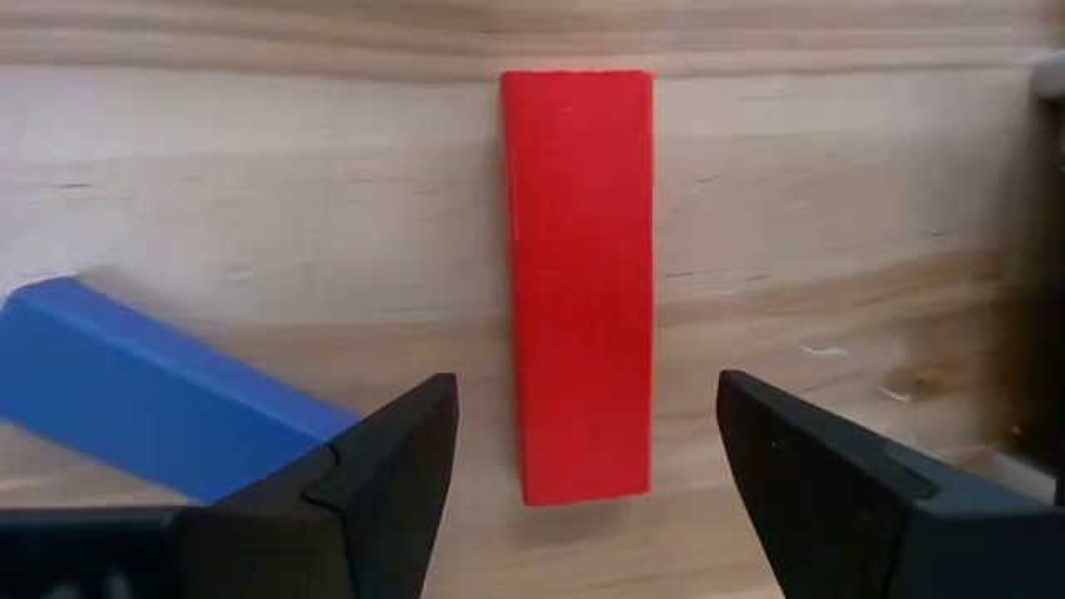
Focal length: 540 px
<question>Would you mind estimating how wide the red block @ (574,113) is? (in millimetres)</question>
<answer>29 millimetres</answer>
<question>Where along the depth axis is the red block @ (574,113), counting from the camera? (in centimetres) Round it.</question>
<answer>10 centimetres</answer>
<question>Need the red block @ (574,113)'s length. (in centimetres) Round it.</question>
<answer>9 centimetres</answer>
